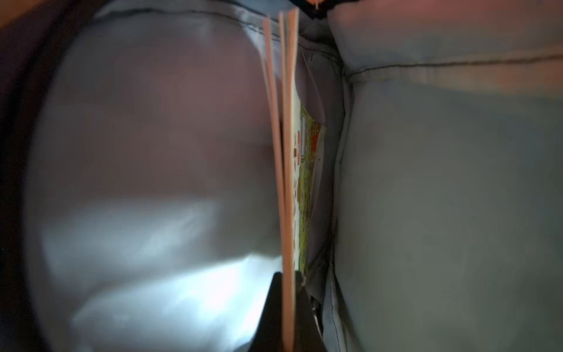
1. Could you estimate how far the spot at pixel (x=309, y=315) is from the camera, in inches? Return JSON.
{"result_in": 2.6}
2. Could you estimate how far the spot at pixel (x=268, y=328) is from the camera, in inches? Return JSON.
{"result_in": 2.5}
3. Could you estimate how far the spot at pixel (x=287, y=301) is from the camera, in inches? Return JSON.
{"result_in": 2.9}
4. Could you estimate how far the spot at pixel (x=291, y=299) is from the camera, in inches? Return JSON.
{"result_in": 2.9}
5. Could you estimate how far the spot at pixel (x=291, y=299) is from the camera, in inches? Return JSON.
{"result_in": 2.9}
